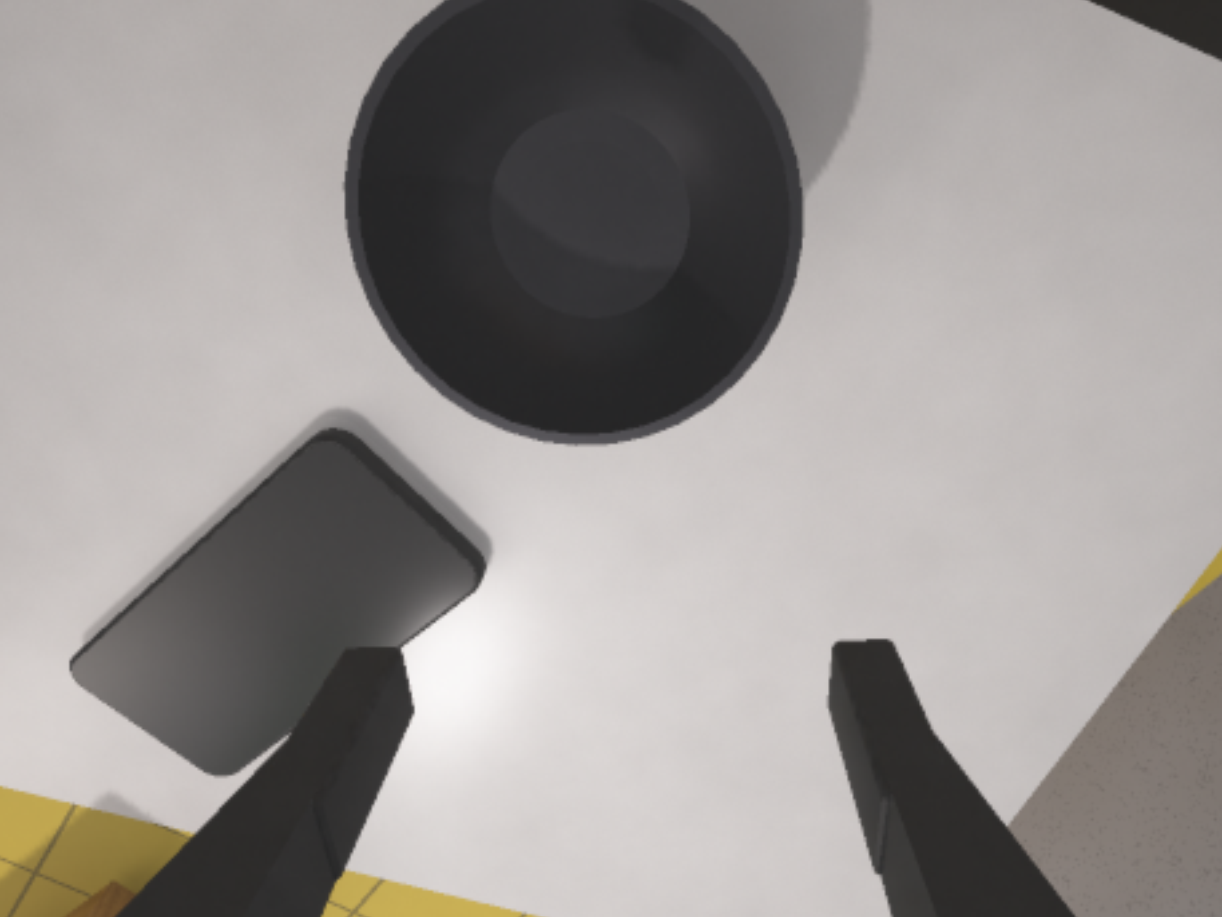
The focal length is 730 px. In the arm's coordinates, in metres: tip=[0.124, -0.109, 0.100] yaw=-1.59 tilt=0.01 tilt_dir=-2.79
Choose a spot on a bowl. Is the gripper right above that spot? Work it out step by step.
Bowl: pixel (573, 204)
Going straight down, the gripper lands at: (641, 419)
Offset right in the picture ≈ -0.016 m
Offset up in the picture ≈ 0.064 m
Picture right, in the arm's axes = (cos(yaw), sin(yaw)) = (cos(-1.59), sin(-1.59)) = (-0.019, -1.000)
Picture up, in the arm's axes = (-sin(yaw), cos(yaw)) = (1.000, -0.019)
Move = offset right * picture right + offset up * picture up = -0.016 * (-0.019, -1.000) + 0.064 * (1.000, -0.019) = (0.064, 0.015) m
New position = tip + move = (0.124, -0.109) + (0.064, 0.015) = (0.188, -0.094) m
Length of the move = sqrt(0.064^2 + 0.015^2) = 0.066 m
Lined up (within 0.02 m)? 0.066 >= 0.02, so no
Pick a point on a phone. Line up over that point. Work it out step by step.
Phone: pixel (279, 605)
Going straight down, the gripper lands at: (641, 419)
Offset right in the picture ≈ -0.123 m
Offset up in the picture ≈ -0.059 m
Picture right, in the arm's axes = (cos(yaw), sin(yaw)) = (cos(-1.59), sin(-1.59)) = (-0.019, -1.000)
Picture up, in the arm's axes = (-sin(yaw), cos(yaw)) = (1.000, -0.019)
Move = offset right * picture right + offset up * picture up = -0.123 * (-0.019, -1.000) + (-0.059) * (1.000, -0.019) = (-0.057, 0.124) m
New position = tip + move = (0.124, -0.109) + (-0.057, 0.124) = (0.067, 0.015) m
Length of the move = sqrt((-0.057)^2 + 0.124^2) = 0.136 m
Lined up before the move (within 0.02 m)? 0.136 >= 0.02, so no
